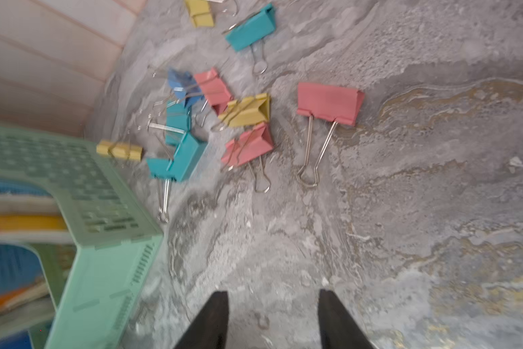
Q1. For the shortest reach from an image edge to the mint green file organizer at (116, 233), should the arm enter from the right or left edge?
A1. Left.

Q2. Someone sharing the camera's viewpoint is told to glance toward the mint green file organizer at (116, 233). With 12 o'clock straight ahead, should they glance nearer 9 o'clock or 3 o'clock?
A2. 9 o'clock.

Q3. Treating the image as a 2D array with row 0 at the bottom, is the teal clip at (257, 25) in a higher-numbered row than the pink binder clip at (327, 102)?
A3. Yes.

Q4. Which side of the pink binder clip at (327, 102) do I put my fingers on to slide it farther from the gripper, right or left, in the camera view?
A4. Left.

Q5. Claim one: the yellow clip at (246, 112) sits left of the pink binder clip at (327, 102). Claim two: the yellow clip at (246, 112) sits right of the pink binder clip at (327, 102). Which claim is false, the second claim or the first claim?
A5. The second claim.

